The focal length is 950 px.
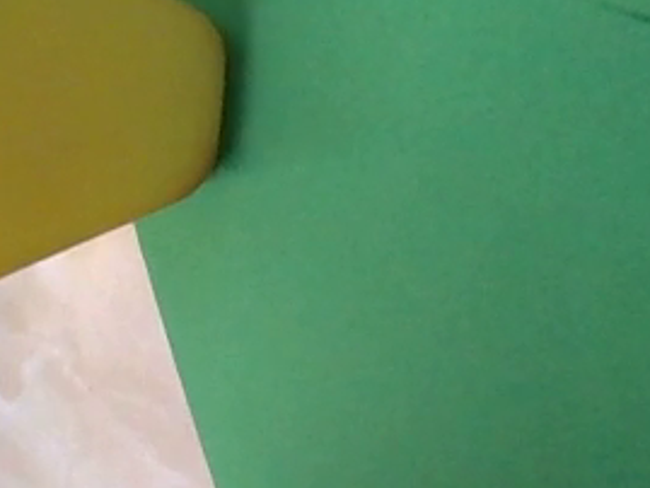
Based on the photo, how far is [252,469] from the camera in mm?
92

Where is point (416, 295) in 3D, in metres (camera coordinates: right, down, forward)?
(0.007, 0.004, 0.079)

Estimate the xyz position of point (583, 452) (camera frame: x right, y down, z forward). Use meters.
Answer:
(0.020, 0.016, 0.072)

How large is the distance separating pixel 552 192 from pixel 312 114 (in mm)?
22

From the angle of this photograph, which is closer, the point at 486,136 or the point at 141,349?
the point at 486,136

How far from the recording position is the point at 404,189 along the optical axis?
0.257ft

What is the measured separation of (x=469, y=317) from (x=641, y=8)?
25 millimetres

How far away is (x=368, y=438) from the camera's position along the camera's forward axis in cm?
8.3

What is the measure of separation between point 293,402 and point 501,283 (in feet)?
0.08

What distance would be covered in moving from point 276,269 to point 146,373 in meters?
0.03

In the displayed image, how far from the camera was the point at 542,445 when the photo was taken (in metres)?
0.07

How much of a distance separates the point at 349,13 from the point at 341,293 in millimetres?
23

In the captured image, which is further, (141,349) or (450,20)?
(141,349)

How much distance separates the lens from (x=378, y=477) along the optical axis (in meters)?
0.08

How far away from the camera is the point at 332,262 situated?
0.272ft

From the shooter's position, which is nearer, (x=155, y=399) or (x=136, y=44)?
(x=136, y=44)

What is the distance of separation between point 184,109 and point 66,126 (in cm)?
1.2

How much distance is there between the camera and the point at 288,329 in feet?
0.28

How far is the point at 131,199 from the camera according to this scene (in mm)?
80

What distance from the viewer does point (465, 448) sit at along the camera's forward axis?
7.7cm

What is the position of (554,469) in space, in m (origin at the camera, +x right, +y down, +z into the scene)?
(0.018, 0.017, 0.073)
